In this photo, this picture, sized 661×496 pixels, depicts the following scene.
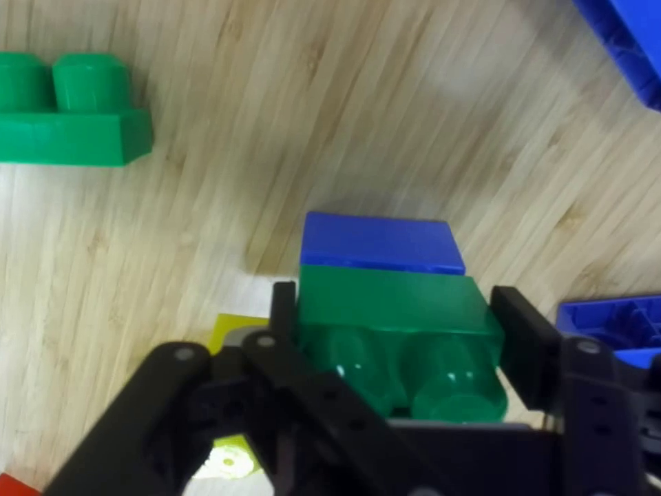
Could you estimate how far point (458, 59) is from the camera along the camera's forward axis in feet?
0.64

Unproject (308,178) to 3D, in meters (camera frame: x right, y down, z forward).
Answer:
(-0.009, -0.030, 0.216)

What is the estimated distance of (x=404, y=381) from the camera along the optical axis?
0.15 meters

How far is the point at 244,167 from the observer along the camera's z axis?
214 millimetres

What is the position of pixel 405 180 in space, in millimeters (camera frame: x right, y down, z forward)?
(32, -29, 217)

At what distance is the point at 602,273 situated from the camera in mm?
239

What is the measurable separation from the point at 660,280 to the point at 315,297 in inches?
6.86

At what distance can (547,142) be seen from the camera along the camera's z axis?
20.9 cm

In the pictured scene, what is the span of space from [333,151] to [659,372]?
13.6cm

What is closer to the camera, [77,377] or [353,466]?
[353,466]

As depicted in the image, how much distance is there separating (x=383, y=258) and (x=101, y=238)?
132 millimetres

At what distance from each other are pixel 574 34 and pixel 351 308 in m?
0.13

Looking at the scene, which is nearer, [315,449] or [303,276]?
[315,449]

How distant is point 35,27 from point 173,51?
2.05 inches

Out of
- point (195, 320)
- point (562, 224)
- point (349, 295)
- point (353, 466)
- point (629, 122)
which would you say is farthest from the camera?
point (195, 320)

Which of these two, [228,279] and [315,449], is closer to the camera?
[315,449]

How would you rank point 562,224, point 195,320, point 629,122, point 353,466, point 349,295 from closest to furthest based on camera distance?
point 353,466 → point 349,295 → point 629,122 → point 562,224 → point 195,320

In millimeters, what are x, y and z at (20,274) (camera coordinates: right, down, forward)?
(-151, 13, 239)

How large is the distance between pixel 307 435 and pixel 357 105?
0.14m

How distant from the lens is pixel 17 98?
17.4 cm

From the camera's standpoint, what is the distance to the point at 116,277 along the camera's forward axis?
240 millimetres

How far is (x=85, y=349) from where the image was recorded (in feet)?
0.86

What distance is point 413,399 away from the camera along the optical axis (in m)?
0.14
